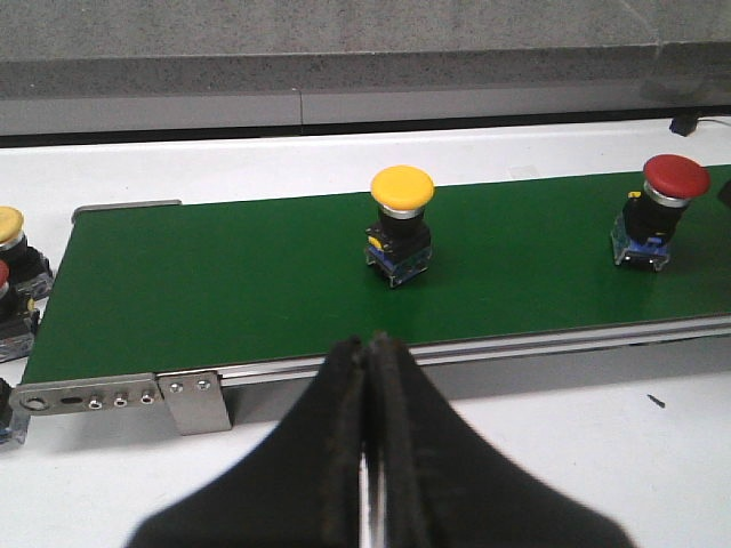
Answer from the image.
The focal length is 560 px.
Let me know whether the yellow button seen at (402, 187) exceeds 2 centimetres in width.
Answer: Yes.
